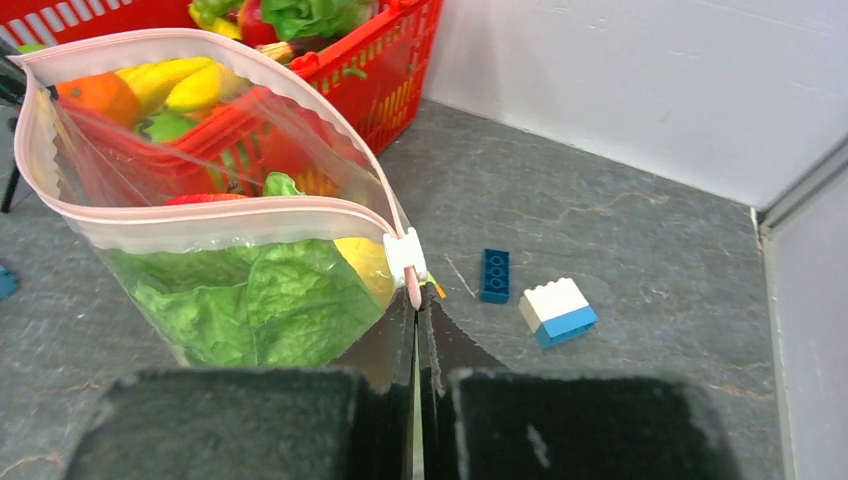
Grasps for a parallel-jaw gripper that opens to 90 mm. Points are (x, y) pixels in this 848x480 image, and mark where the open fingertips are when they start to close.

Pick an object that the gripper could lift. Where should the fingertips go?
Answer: [[472, 276], [513, 282]]

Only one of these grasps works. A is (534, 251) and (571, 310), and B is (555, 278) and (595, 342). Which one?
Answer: B

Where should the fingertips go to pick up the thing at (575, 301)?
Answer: [[514, 309], [590, 334]]

